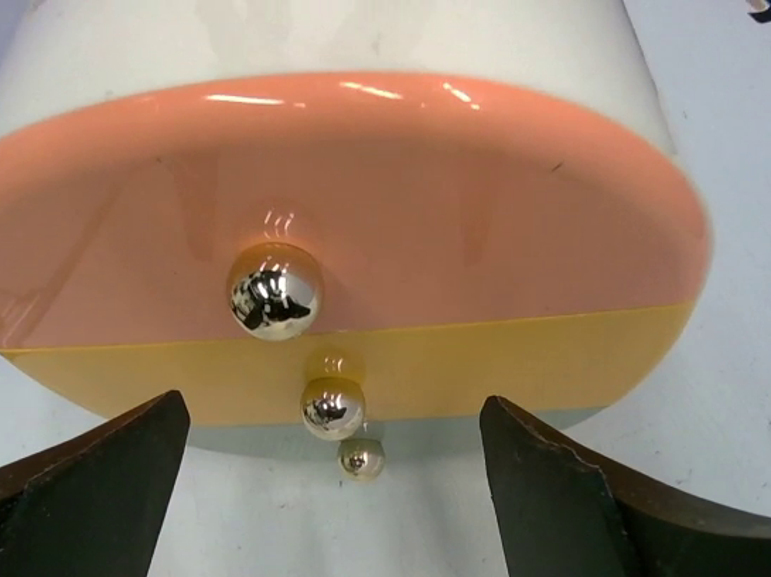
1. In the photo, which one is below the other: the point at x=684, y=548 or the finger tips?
The point at x=684, y=548 appears below the finger tips in the photo.
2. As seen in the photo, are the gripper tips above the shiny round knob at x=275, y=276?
No.
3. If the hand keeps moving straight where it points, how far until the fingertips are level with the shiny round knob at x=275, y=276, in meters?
It's 0.009 meters.
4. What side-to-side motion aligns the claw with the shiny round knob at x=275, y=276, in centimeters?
Something like 1.2 centimeters to the left.
